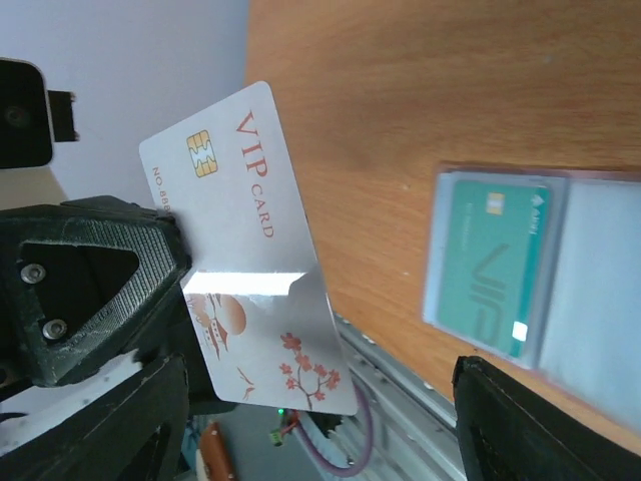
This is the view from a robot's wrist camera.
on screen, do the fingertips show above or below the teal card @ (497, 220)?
The fingertips appear below the teal card @ (497, 220) in the image.

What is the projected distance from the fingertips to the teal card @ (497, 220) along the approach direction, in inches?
Looks like 4.5 in.

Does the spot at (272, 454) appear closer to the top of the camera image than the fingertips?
No.

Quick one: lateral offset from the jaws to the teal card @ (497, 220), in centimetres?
9.1 cm right.

